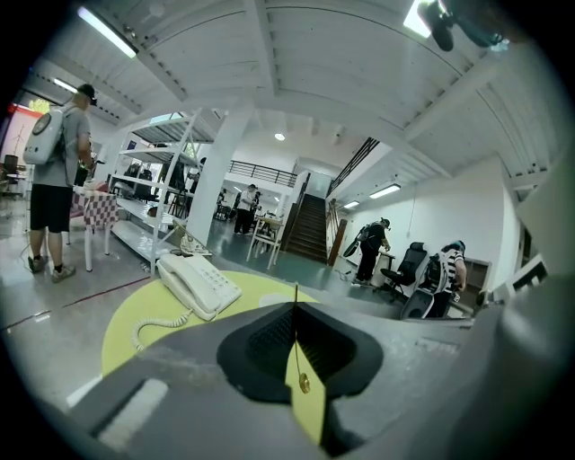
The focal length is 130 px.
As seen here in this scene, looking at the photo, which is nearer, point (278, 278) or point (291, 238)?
point (278, 278)

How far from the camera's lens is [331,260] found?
3265mm

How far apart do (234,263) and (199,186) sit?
1096 millimetres

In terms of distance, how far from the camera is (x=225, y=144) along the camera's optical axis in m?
1.52

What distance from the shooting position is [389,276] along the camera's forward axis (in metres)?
1.95

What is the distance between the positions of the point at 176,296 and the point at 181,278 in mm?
69

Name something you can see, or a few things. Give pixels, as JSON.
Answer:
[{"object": "spoon", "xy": [304, 383]}]

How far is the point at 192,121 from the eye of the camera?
1.03m

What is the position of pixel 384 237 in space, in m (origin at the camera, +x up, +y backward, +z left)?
(-0.108, -2.387, -1.863)

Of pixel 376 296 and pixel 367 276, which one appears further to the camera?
pixel 367 276

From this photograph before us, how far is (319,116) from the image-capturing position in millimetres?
1519

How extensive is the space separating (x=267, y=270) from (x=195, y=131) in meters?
2.15

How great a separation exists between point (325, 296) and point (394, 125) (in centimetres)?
256.9

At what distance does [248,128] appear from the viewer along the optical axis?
5781mm

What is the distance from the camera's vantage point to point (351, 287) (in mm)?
2108

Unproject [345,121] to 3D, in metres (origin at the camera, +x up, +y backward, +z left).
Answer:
(1.521, -1.483, -0.756)

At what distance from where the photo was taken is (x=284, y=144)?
5988 millimetres

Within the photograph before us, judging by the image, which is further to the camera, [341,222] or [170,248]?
[341,222]
